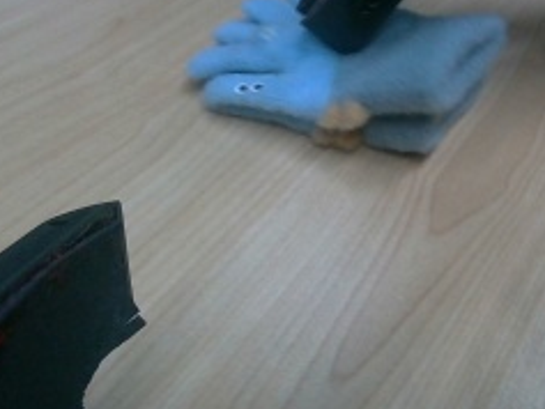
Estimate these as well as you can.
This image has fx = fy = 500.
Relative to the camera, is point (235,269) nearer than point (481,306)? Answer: No
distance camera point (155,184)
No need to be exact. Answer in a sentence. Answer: In camera coordinates, point (155,184) has a depth of 192 millimeters.
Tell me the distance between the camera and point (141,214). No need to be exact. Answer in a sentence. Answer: The camera is separated from point (141,214) by 182 millimeters.
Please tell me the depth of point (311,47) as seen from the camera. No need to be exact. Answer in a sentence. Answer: The depth at point (311,47) is 212 millimeters.
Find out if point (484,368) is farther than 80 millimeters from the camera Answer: Yes
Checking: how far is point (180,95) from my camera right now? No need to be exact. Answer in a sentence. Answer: The distance from the camera to point (180,95) is 235 millimeters.
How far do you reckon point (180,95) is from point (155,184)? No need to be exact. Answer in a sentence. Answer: A string stretched from point (180,95) to point (155,184) would measure 60 millimeters.
